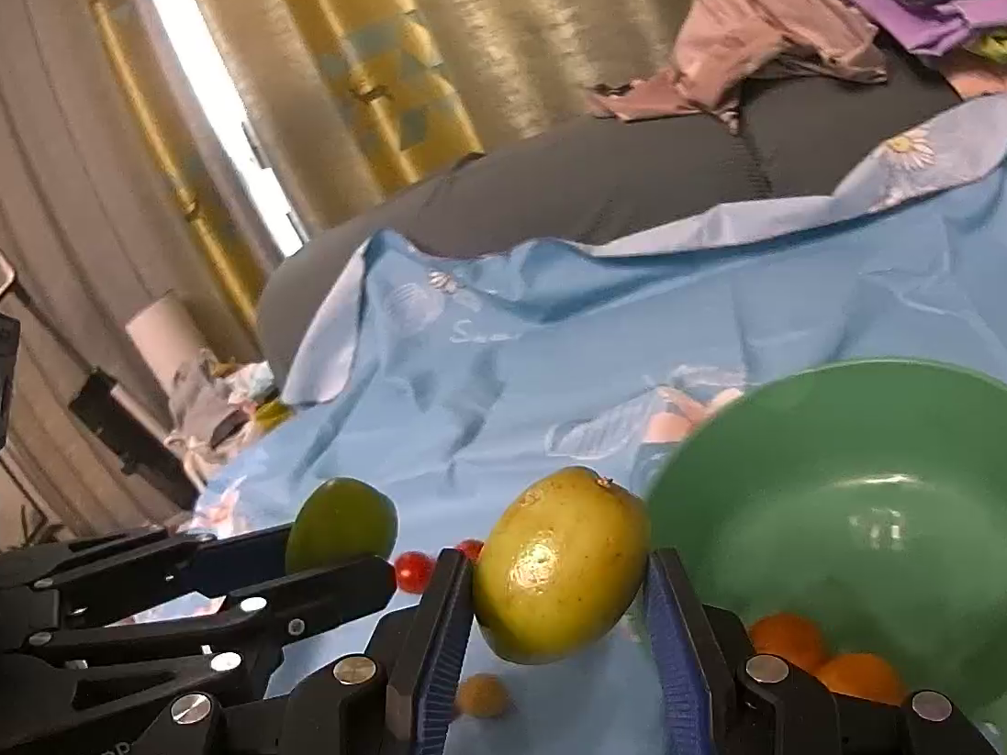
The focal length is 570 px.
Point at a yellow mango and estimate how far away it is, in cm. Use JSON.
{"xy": [564, 564], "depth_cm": 10.5}
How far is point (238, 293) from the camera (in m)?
1.21
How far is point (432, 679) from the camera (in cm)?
7.8
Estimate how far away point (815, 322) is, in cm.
44.0
